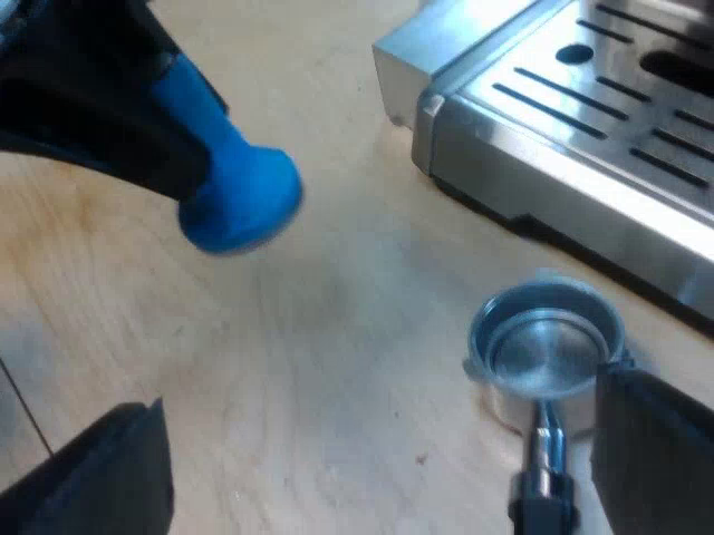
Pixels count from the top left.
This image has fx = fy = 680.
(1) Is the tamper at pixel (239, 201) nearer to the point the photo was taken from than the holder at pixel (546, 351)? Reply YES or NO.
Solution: YES
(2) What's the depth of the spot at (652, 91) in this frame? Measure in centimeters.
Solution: About 31.5 cm
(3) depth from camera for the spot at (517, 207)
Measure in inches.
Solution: About 12.9 in
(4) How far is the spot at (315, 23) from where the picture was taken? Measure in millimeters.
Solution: About 516 mm
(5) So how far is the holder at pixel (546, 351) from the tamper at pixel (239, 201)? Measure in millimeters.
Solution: About 140 mm
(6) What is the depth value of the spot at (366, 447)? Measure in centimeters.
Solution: About 29.7 cm
